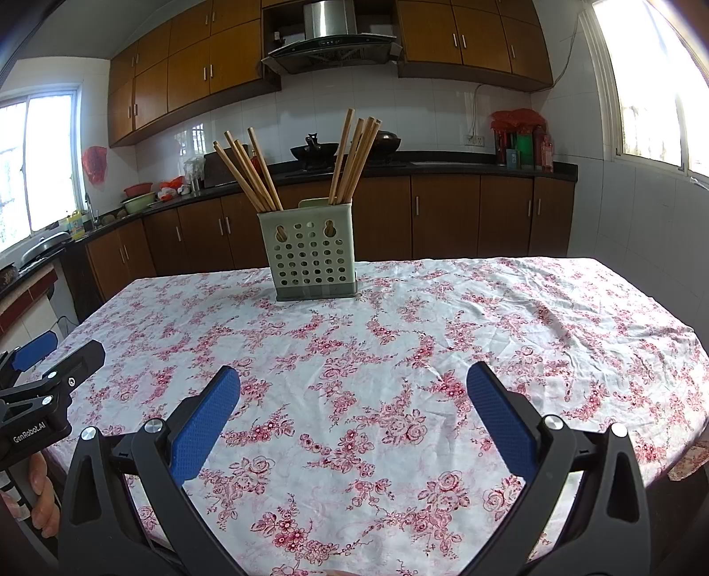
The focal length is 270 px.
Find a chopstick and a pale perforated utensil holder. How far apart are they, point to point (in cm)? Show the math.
Chopstick: pixel (345, 130), depth ≈ 28.2 cm
Pale perforated utensil holder: pixel (309, 243), depth ≈ 37.9 cm
Difference across the image ≈ 13.1 cm
Depth difference = 37.9 − 28.2 = 9.7 cm
Distance = √(difference across the image² + depth difference²) = √(13.1² + 9.7²) = 16.3 cm
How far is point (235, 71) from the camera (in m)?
1.262
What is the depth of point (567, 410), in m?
0.182
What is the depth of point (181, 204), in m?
1.494
